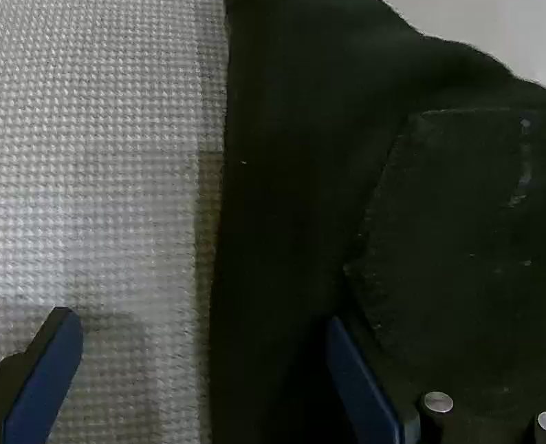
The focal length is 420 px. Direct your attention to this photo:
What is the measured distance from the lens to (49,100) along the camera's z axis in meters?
0.128

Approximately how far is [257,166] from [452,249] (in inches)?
2.84

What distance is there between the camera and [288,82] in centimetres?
13.9

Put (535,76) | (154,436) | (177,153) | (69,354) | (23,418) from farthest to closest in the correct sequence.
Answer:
1. (535,76)
2. (177,153)
3. (154,436)
4. (69,354)
5. (23,418)

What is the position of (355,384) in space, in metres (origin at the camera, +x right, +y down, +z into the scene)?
(0.020, 0.038, 0.094)

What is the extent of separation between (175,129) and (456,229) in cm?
10.5

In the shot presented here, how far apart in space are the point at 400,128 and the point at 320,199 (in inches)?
1.63

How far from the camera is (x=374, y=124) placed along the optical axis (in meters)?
0.141

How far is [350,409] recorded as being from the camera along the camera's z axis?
0.095 metres

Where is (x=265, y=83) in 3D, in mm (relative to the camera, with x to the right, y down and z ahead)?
(-2, -47, 139)

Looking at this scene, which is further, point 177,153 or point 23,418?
point 177,153

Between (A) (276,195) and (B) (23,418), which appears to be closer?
(B) (23,418)

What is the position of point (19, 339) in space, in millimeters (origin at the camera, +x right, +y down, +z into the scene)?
(-76, 38, 111)

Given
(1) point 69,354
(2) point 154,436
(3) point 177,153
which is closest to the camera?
(1) point 69,354

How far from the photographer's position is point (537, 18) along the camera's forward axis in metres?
0.319

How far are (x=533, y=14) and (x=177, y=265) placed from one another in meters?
0.397

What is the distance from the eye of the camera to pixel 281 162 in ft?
0.443

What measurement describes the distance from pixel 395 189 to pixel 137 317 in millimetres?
93

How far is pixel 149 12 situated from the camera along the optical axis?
151 mm

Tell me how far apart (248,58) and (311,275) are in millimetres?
77

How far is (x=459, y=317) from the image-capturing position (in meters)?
0.134

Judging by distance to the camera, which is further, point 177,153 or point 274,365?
point 177,153

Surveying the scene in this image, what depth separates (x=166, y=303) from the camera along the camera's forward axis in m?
0.133
